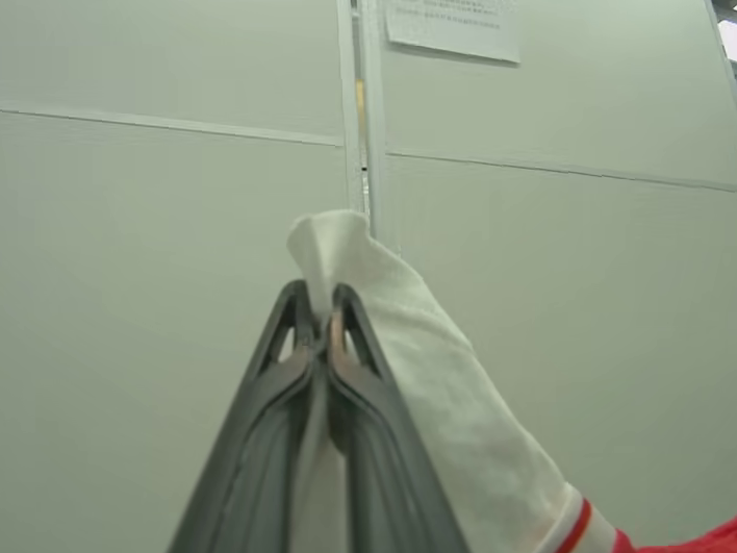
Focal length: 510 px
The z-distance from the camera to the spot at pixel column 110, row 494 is 53 centimeters.
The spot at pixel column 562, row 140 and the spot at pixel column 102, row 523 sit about 92 centimeters from each other.
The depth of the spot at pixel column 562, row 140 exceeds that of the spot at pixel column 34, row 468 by 44 centimeters.
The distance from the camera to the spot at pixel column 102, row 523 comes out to 52 centimeters.
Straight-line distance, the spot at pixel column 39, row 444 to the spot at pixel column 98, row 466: 7 centimeters.
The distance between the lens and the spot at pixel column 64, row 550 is 51 centimeters.
